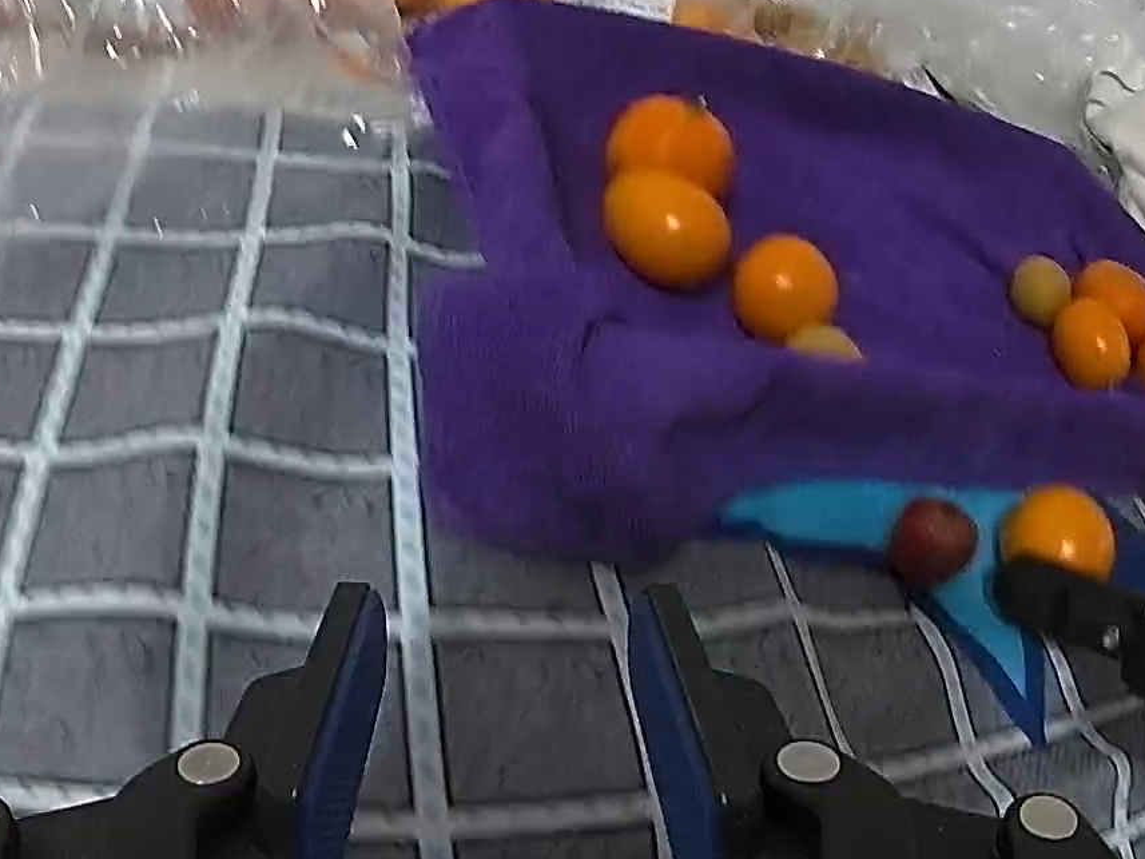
Compare the round orange at <664, 221> and the small dark red fruit at <931, 541>. Which is longer in real life? The round orange.
To reach the small dark red fruit at <931, 541>, which way would the purple towel at <597, 408> need to slide across the image, right or left? Right.
If the small dark red fruit at <931, 541> is your reference, is the round orange at <664, 221> up or down in this image? Up.
For the oval orange fruit at <664, 131> to reach the purple towel at <597, 408>, which depth direction relative to the camera is needed: farther or closer? Closer.
From the camera's view, to reach the oval orange fruit at <664, 131>, which way must the small dark red fruit at <931, 541> travel horizontally? Left.
